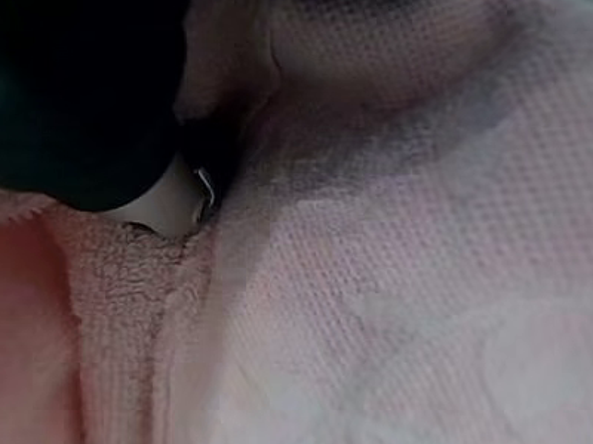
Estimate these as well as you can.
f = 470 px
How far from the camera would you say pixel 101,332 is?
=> 0.105 metres
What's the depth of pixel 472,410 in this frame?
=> 0.117 metres
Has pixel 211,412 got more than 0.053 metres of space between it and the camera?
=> yes
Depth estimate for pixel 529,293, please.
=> 0.109 metres
